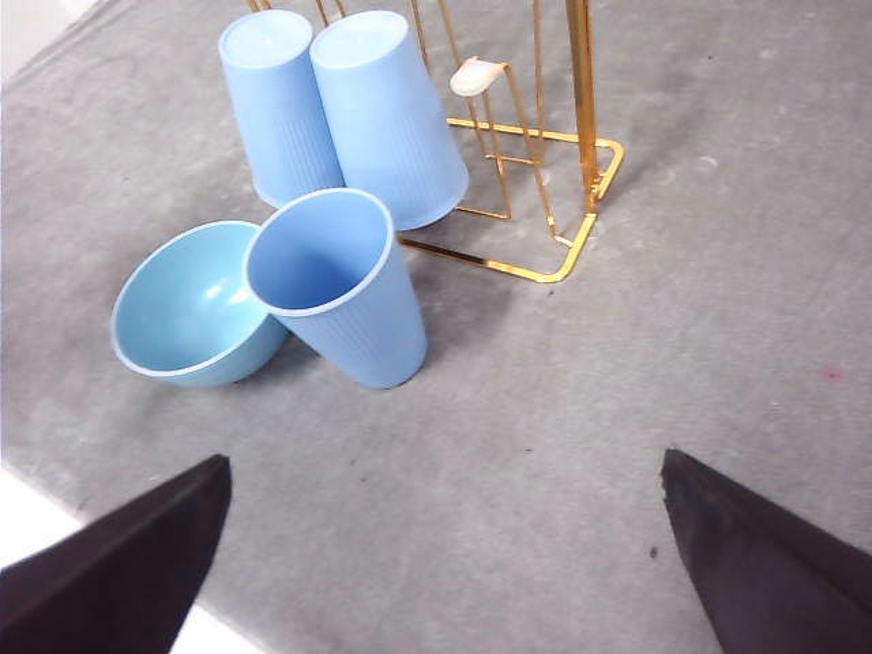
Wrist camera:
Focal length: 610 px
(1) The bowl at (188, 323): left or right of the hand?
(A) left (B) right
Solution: (A)
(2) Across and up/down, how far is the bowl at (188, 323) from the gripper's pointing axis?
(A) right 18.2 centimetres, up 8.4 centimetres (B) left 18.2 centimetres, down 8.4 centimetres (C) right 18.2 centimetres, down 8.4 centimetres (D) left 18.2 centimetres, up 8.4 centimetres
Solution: (B)
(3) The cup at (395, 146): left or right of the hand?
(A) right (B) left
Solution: (B)
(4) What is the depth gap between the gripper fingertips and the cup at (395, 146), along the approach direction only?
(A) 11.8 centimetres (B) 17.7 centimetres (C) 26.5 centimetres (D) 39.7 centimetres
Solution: (C)
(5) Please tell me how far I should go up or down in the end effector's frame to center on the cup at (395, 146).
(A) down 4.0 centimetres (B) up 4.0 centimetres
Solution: (B)
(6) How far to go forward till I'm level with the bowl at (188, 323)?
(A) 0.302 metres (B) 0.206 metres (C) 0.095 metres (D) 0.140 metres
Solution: (A)
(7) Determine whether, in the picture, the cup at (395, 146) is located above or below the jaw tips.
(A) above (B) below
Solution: (A)
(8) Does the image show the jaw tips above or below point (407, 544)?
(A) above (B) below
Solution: (A)
